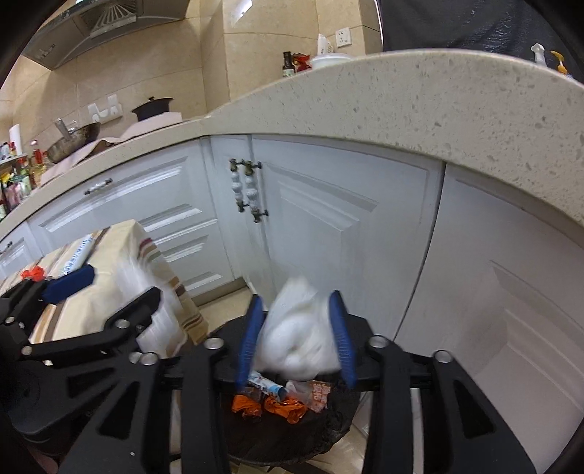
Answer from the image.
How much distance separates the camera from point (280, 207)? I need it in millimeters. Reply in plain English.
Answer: In this image, the depth of point (280, 207) is roughly 360 millimeters.
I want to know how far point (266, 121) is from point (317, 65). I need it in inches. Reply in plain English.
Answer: Taking depth into account, point (266, 121) and point (317, 65) are 23.7 inches apart.
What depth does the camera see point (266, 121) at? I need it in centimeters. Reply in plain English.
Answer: Point (266, 121) lies at roughly 23.2 centimeters from the camera.
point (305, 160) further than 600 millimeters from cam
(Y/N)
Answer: N.
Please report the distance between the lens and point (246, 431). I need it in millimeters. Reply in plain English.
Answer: The estimated depth of point (246, 431) from the camera is 268 millimeters.
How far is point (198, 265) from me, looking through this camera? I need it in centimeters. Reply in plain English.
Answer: Looking through the camera, point (198, 265) is about 86.1 centimeters away.
